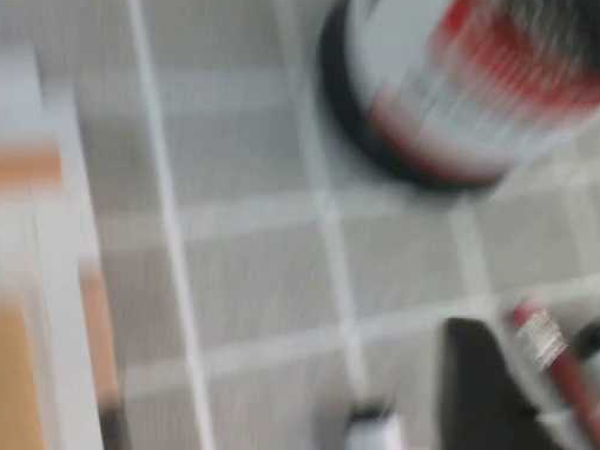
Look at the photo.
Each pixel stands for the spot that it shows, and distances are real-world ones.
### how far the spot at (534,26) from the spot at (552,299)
117 mm

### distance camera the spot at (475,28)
165 mm

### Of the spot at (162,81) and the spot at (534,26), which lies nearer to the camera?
the spot at (534,26)

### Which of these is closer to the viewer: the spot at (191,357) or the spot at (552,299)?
the spot at (191,357)

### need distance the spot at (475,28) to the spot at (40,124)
117 mm

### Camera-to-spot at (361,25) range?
207 mm

